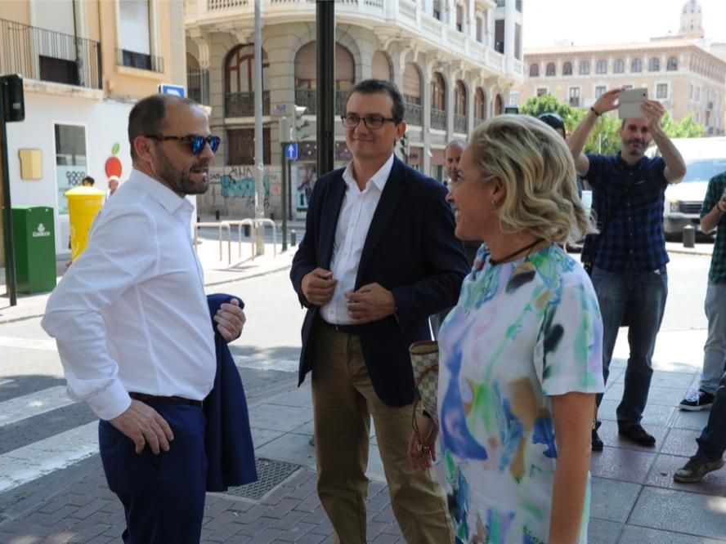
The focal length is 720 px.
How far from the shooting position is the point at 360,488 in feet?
10.5

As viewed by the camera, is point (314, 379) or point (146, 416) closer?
point (146, 416)

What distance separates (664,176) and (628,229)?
15.4 inches

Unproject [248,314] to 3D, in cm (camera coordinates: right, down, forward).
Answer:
(-163, 60, 1028)

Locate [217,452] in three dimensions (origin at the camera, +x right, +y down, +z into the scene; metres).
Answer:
(-0.49, 0.60, 2.40)

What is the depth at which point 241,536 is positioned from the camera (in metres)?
3.61

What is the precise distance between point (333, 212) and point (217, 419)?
3.67 feet

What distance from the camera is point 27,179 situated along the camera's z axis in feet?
53.6

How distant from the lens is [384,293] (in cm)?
286

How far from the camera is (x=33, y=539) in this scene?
12.1 ft

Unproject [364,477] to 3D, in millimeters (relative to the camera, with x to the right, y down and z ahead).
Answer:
(6, 923, 3223)

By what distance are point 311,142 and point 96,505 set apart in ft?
94.0

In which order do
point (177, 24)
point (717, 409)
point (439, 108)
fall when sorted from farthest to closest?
1. point (439, 108)
2. point (177, 24)
3. point (717, 409)

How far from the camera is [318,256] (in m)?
3.22

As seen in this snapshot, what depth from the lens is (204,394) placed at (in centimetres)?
235

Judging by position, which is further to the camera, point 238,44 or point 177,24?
point 238,44

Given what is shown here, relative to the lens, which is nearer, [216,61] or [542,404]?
[542,404]

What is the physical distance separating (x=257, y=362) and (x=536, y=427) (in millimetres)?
6020

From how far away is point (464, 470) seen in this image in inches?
74.5

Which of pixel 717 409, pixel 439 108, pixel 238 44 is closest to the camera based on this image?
pixel 717 409

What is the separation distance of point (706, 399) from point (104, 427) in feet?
15.4

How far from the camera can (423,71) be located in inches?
1436

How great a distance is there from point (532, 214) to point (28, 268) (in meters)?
11.8
